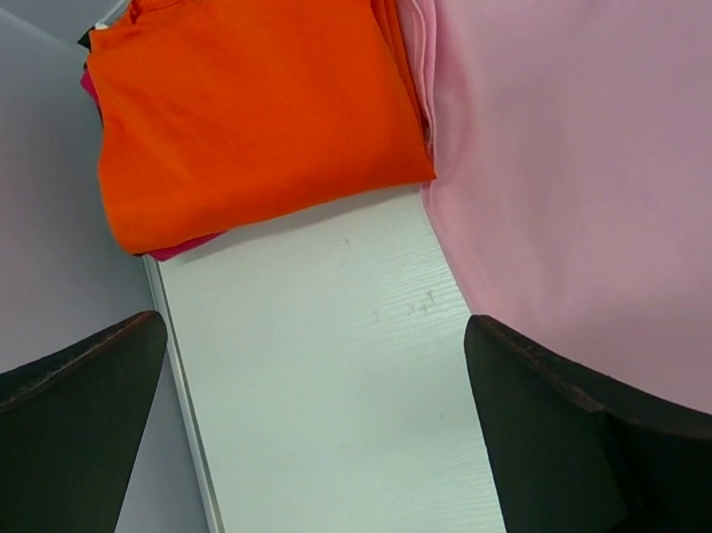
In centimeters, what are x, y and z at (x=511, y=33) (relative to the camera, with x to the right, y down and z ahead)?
(11.3, -17.0, 38.3)

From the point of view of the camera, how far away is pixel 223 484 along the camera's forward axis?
1.528ft

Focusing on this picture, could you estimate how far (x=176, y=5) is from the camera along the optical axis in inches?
16.75

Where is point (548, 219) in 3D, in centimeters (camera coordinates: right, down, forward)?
(13.4, -3.3, 36.8)

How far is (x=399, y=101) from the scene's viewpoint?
1.154ft

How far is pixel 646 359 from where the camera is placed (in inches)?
13.41

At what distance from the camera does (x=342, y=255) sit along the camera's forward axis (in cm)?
42.9

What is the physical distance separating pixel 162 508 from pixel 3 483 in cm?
46.7

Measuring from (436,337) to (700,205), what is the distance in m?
0.191

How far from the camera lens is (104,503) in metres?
0.110

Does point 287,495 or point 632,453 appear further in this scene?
point 287,495

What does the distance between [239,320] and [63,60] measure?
0.372 metres

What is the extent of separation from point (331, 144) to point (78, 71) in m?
0.398

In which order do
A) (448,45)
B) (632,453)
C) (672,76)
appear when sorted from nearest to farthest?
(632,453) < (672,76) < (448,45)

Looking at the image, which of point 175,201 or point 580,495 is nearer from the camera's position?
point 580,495

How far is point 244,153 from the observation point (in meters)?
0.381

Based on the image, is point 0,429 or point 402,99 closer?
point 0,429

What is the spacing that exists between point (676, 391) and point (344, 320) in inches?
9.16

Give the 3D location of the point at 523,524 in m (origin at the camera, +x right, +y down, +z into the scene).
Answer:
(0.034, 0.053, 0.107)

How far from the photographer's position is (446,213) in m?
0.397

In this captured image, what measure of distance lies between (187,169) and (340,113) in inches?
5.14

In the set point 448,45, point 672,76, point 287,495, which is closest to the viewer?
point 672,76

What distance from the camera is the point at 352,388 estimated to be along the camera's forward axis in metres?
0.420
